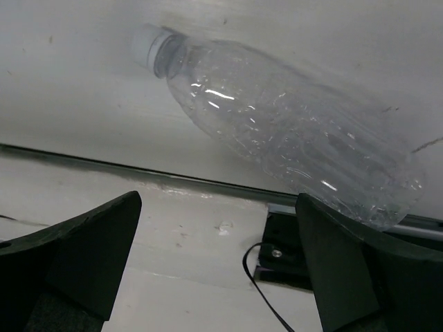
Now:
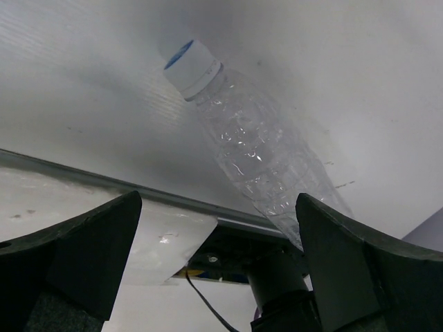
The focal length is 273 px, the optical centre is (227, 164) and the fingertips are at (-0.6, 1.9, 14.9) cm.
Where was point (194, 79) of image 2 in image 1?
[146, 54]
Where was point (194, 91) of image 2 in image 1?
[151, 66]
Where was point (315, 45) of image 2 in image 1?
out of view
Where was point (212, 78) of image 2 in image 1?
[159, 48]
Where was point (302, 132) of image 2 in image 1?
[317, 78]
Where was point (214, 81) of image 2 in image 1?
[169, 51]
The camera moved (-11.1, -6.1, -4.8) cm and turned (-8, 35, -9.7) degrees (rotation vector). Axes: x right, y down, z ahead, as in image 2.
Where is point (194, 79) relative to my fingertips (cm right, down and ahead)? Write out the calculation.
Match in image 1: (146, 54)
Lens distortion: small
With the camera's turn undone = (146, 54) rotated by (8, -35, 9.7) degrees = (-96, -110)
Disparity in x = -96 − 194 = -290 px
Pixels from centre = -96 − 227 = -323 px
Depth = (focal length × move right − pixels from centre × move ahead) / disparity = (273 × (-11.1) − (-323) × (-4.8)) / (-290) = (-3030.3 − 1550.4) / (-290) = -4580.7 / (-290) = 15.8 cm
Right of the camera = (x − centre x) × depth / focal length = (194 − 227) × 15.8 / 273 = -1.9 cm
Down from the camera = (y − centre y) × depth / focal length = (79 − 164) × 15.8 / 273 = -4.9 cm
From the fingertips = (right, down, depth) − fingertips = (-1.9, -4.9, 15.8) − (-0.6, 1.9, 14.9) = (-1.3, -6.8, 0.9) cm
If I closed now, would that point be between the fingertips? no
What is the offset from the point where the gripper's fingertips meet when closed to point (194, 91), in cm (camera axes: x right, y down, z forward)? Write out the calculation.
Match in image 1: (151, 66)
Lens distortion: small
With the camera's turn undone = (151, 66) rotated by (8, -35, 9.7) degrees = (-86, -84)
Disparity in x = -86 − 194 = -280 px
Pixels from centre = -86 − 227 = -313 px
Depth = (focal length × move right − pixels from centre × move ahead) / disparity = (273 × (-11.1) − (-313) × (-4.8)) / (-280) = (-3030.3 − 1502.4) / (-280) = -4532.7 / (-280) = 16.2 cm
Right of the camera = (x − centre x) × depth / focal length = (194 − 227) × 16.2 / 273 = -2.0 cm
Down from the camera = (y − centre y) × depth / focal length = (91 − 164) × 16.2 / 273 = -4.3 cm
From the fingertips = (right, down, depth) − fingertips = (-2.0, -4.3, 16.2) − (-0.6, 1.9, 14.9) = (-1.4, -6.2, 1.3) cm
If I closed now, would that point be between the fingertips? no
